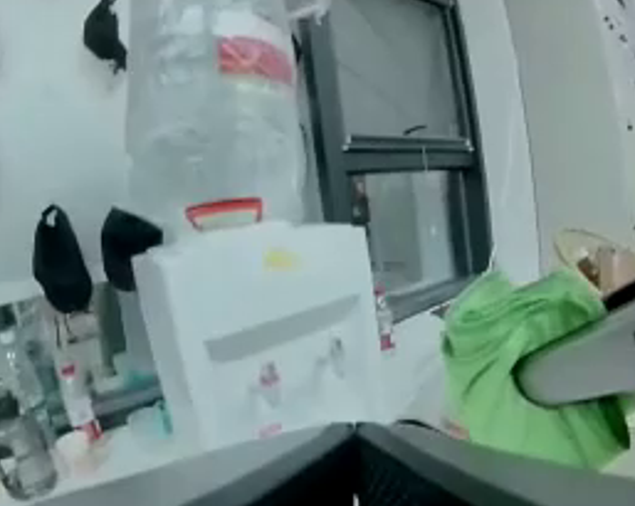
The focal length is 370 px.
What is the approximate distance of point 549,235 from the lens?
151.3 cm

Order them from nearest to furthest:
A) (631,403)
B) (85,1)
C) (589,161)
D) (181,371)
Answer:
1. (631,403)
2. (181,371)
3. (85,1)
4. (589,161)

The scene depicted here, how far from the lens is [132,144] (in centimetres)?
49.1

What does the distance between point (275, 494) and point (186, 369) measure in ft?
1.23

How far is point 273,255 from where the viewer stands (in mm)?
464

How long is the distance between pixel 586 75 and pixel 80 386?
6.655 feet

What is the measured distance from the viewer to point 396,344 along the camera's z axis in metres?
1.27

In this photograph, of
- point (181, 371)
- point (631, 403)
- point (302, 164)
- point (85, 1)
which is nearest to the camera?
point (631, 403)

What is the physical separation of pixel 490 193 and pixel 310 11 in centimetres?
144.9

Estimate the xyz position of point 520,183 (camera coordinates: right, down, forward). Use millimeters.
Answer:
(947, -323, 1574)

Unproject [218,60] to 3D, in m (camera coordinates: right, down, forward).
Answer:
(-0.134, -0.254, 0.455)

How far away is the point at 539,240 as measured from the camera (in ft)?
5.09

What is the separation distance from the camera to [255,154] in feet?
1.63

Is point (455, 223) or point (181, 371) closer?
point (181, 371)

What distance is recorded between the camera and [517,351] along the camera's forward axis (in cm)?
14.9

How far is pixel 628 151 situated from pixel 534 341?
1.63m

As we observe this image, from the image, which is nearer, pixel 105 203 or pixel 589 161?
pixel 105 203

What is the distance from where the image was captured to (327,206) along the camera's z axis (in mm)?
1261

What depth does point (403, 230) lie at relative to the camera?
5.362ft

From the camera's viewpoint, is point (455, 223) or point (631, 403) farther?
point (455, 223)

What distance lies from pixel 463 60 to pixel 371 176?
2.790 ft

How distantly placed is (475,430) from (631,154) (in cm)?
170.0

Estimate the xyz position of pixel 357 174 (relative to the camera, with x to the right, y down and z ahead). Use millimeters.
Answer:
(146, -298, 1367)
